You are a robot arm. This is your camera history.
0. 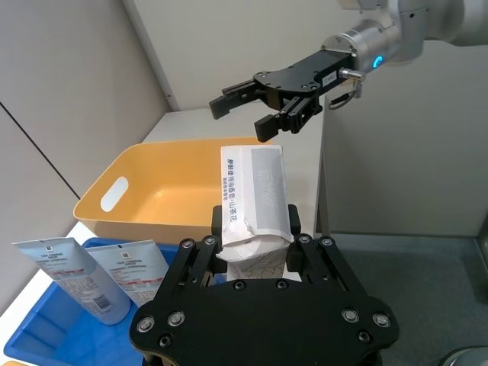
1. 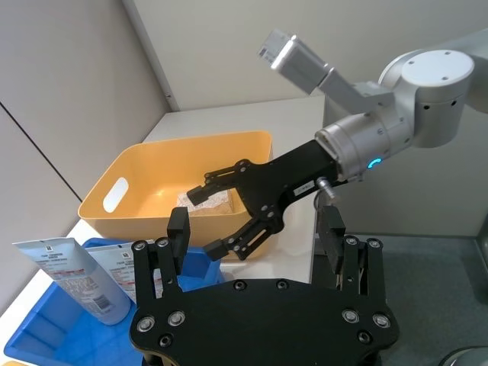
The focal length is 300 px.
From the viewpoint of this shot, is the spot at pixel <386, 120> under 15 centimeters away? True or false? False
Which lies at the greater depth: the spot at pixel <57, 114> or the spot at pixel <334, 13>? The spot at pixel <334, 13>
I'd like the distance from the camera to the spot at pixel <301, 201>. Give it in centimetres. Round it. 52 centimeters
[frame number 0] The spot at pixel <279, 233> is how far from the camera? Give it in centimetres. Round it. 15 centimeters
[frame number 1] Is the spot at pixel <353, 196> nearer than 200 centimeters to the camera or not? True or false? True
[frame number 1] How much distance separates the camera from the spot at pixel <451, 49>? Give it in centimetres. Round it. 29 centimeters
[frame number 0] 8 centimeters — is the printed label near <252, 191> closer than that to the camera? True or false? False
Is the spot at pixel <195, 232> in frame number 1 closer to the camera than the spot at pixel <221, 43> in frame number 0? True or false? True
